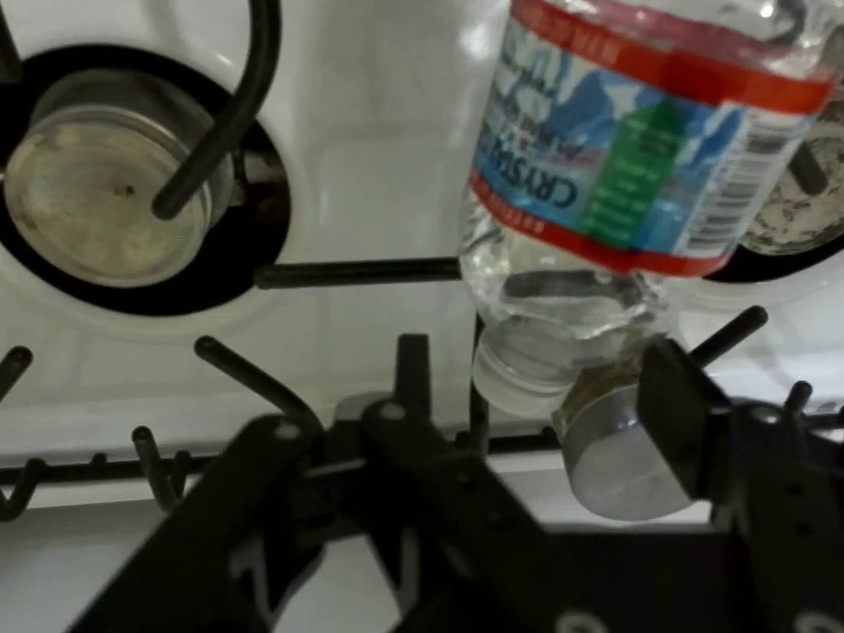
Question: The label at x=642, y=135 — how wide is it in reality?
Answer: 5.8 cm.

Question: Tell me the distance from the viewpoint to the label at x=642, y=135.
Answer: 12.1 cm.

